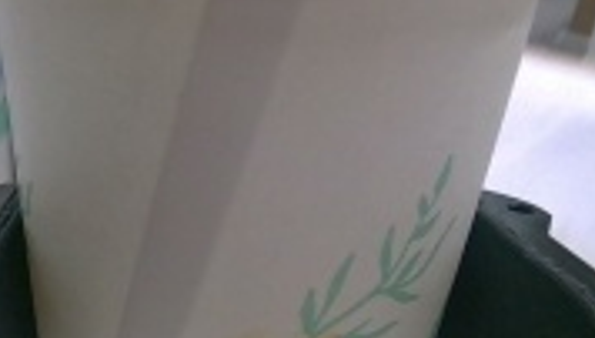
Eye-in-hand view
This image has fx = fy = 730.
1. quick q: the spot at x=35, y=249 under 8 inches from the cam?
Yes.
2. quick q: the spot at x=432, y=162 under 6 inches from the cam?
Yes.
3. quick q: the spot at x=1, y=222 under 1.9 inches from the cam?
No.
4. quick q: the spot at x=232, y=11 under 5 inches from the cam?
Yes.
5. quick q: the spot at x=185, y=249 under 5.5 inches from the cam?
Yes.
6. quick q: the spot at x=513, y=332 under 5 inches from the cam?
Yes.
